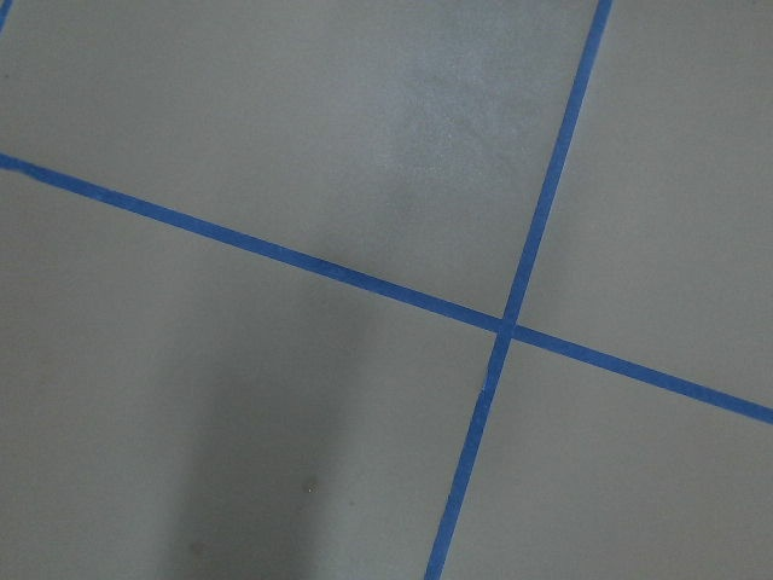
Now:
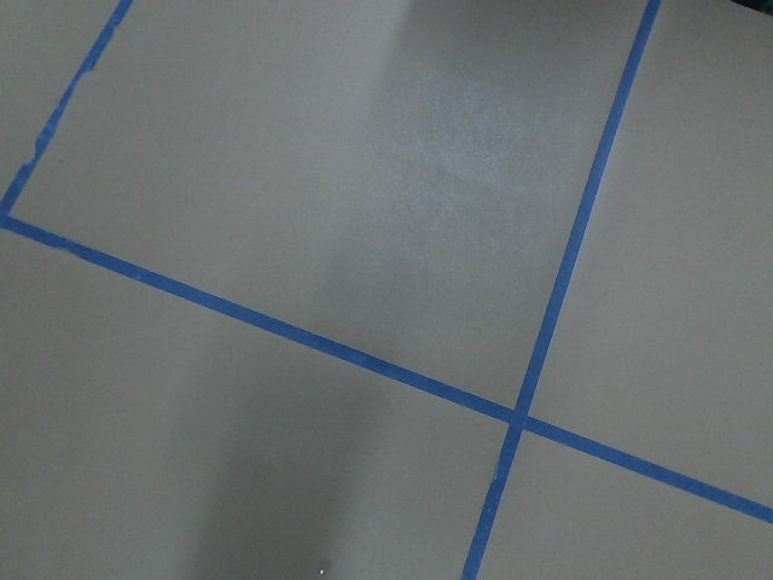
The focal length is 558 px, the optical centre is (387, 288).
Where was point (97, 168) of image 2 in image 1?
[45, 82]
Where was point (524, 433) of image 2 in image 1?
[513, 342]
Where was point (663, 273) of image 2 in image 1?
[658, 170]
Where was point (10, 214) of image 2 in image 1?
out of view
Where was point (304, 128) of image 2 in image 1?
[268, 29]
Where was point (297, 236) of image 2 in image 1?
[266, 146]
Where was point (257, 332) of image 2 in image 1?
[229, 250]
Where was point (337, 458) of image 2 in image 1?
[319, 375]
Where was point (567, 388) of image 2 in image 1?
[557, 294]
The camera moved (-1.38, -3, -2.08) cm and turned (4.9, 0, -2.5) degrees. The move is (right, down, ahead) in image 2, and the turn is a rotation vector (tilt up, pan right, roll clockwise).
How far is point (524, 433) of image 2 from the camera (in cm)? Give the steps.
Same point in image 1: (513, 342)
Lens distortion: small
With the camera's turn undone = (513, 342) rotated by (-4.9, 0, 2.5) degrees = (511, 396)
Parallax in y = 396 - 433 = -37 px
Pixels from centre = 396 - 288 = 108 px
Depth = (focal length * move down - pixels from centre * move ahead) / parallax = (558 * (-3) - 108 * (-2.08)) / (-37) = (-1674 - (-224.64)) / (-37) = -1449.36 / (-37) = 39.2 cm
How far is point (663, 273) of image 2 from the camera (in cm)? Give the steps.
Same point in image 1: (658, 170)
Lens distortion: small
With the camera's turn undone = (658, 170) rotated by (-4.9, 0, 2.5) degrees = (658, 231)
Parallax in y = 231 - 273 = -42 px
Pixels from centre = 231 - 288 = -57 px
Depth = (focal length * move down - pixels from centre * move ahead) / parallax = (558 * (-3) - (-57) * (-2.08)) / (-42) = (-1674 - 118.56) / (-42) = -1792.56 / (-42) = 42.7 cm
